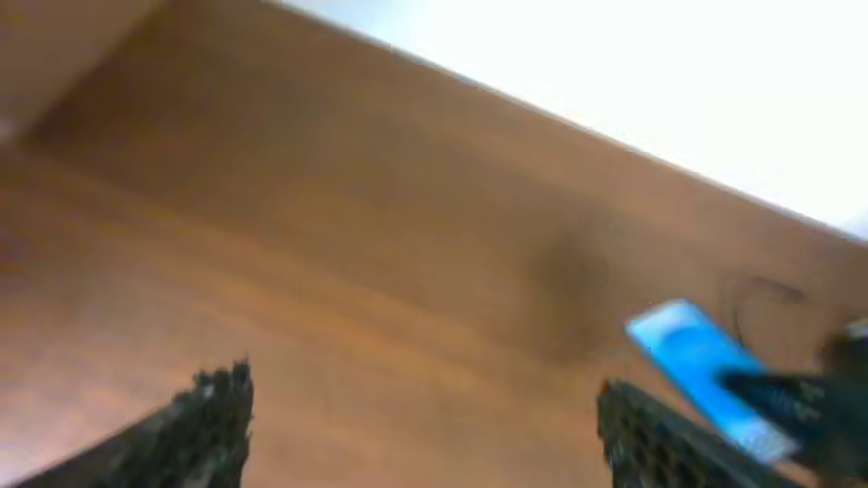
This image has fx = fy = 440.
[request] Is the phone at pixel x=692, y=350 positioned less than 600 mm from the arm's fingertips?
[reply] Yes.
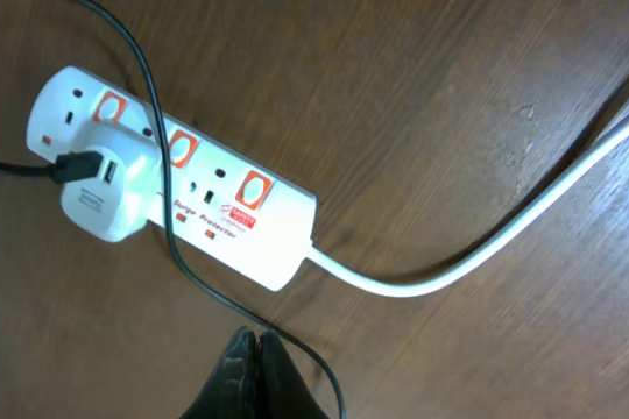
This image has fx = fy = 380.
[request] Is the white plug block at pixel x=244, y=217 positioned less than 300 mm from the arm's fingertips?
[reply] Yes.
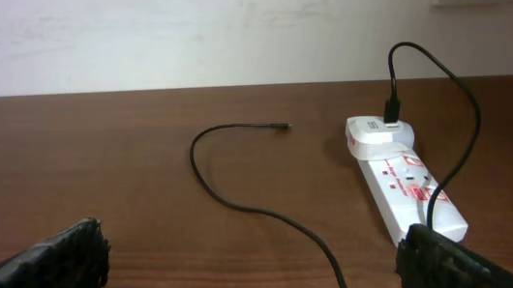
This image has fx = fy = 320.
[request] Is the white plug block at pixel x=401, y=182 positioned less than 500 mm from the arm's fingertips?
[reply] Yes.
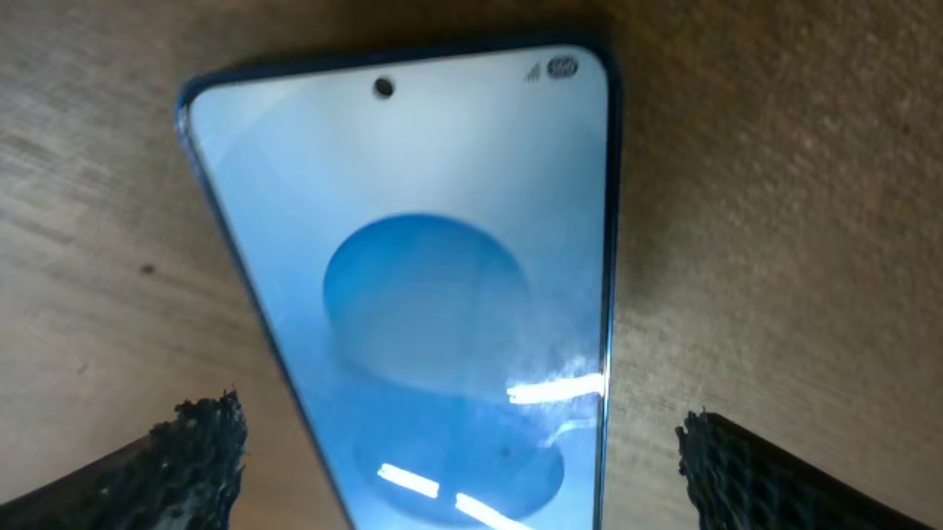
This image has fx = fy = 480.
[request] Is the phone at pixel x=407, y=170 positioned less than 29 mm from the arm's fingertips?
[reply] No.
